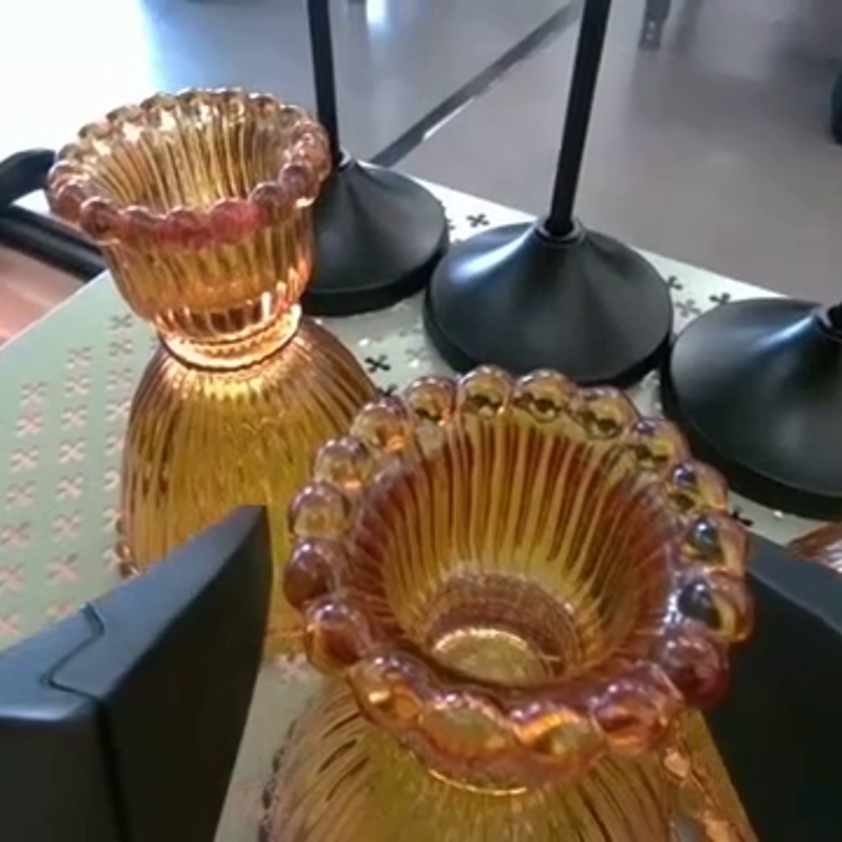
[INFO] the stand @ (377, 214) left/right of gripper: left
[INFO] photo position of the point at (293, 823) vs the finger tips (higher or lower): lower
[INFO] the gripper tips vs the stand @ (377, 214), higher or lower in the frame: lower
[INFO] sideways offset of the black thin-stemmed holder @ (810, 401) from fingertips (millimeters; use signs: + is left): -81
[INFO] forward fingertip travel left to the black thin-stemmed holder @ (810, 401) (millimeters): 65
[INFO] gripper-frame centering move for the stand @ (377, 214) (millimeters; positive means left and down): [18, -34]
